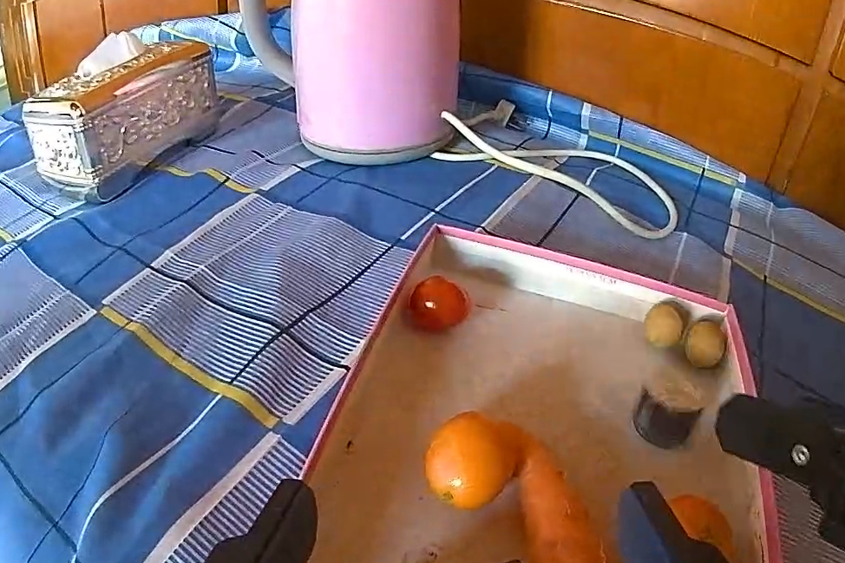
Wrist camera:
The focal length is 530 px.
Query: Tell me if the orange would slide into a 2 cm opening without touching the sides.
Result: No
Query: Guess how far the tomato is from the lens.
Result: Approximately 26.9 cm.
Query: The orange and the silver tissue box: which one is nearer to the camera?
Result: The closer one is the orange.
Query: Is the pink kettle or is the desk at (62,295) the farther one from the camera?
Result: the pink kettle
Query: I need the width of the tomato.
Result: Best guess: 3.2 cm.
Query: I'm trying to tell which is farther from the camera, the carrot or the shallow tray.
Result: The shallow tray is the more distant one.
